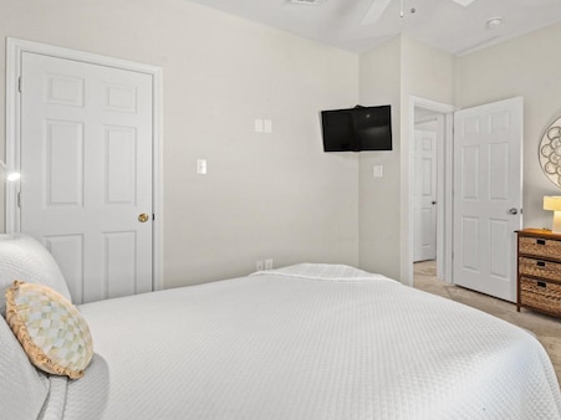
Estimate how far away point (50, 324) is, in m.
1.010
